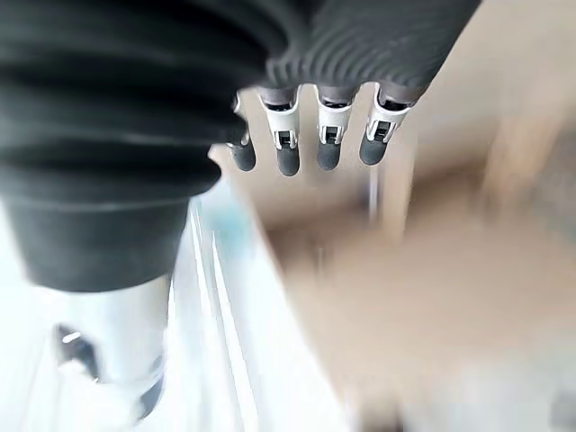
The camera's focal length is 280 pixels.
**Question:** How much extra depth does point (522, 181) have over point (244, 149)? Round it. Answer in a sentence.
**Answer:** The extra depth of point (522, 181) over point (244, 149) is 58 cm.

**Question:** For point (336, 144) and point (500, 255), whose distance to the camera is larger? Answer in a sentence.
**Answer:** When point (336, 144) and point (500, 255) are compared by camera distance, the farther is point (500, 255).

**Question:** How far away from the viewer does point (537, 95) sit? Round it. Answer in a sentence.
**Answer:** Looking through the camera, point (537, 95) is about 60 cm away.

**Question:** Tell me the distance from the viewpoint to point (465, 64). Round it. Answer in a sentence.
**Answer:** The distance from the camera to point (465, 64) is 46 cm.

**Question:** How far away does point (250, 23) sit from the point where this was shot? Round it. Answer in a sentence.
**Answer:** The estimated depth of point (250, 23) from the camera is 5 cm.

